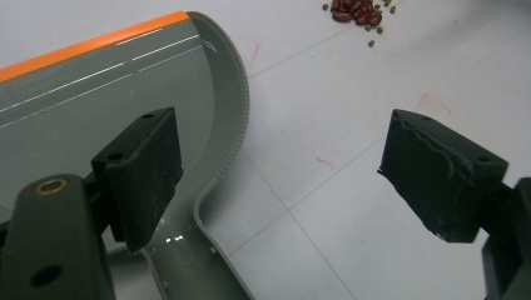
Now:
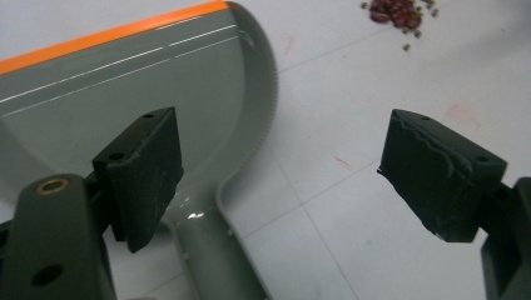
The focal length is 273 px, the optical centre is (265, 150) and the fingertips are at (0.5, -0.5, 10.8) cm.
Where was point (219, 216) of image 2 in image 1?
[199, 234]
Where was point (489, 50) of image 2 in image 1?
[447, 40]
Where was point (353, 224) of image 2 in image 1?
[344, 225]
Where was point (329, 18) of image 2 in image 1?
[293, 21]
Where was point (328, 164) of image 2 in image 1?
[310, 165]
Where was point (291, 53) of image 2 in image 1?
[258, 58]
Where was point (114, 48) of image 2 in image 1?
[72, 66]
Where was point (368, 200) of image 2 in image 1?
[356, 198]
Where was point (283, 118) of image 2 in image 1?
[258, 123]
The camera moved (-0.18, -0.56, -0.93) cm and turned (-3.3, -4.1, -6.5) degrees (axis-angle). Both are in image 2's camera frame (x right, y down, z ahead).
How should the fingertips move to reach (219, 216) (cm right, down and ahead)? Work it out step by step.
In image 1: (199, 234)
Lens distortion: small
With the camera's turn undone = (199, 234) rotated by (3.3, 4.1, 6.5) degrees = (212, 209)
Parallax in x = 212 − 219 = -7 px, too small to triangulate
Estimated depth ≈ 16.1 cm
Right of the camera = (x − centre x) × depth ÷ focal length = (219 − 265) × 16.1 ÷ 273 = -2.7 cm
Down from the camera = (y − centre y) × depth ÷ focal length = (216 − 150) × 16.1 ÷ 273 = 3.9 cm
From the fingertips = (right, down, depth) − fingertips = (-2.7, 3.9, 16.1) − (0.5, -0.5, 10.8) = (-3.2, 4.4, 5.3) cm
If I closed now, would that point be between the fingertips? no
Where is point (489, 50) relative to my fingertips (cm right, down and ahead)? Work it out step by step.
In image 1: (447, 40)
Lens distortion: small
With the camera's turn undone = (447, 40) rotated by (3.3, 4.1, 6.5) degrees = (495, 39)
Parallax in y = 39 − 50 = -11 px
Pixels from centre = 39 − 150 = -111 px
Depth = (focal length × move down − pixels from centre × move ahead) ÷ parallax = (273 × (-0.56) − (-111) × (-0.93)) ÷ (-11) = (-152.88 − 103.23) ÷ (-11) = -256.11 ÷ (-11) = 23.3 cm
Right of the camera ≈ 19.3 cm
Down from the camera ≈ -8.6 cm
From the fingertips = (right, down, depth) − fingertips = (19.3, -8.6, 23.3) − (0.5, -0.5, 10.8) = (18.8, -8.1, 12.5) cm
If I closed now, would that point be between the fingertips? no
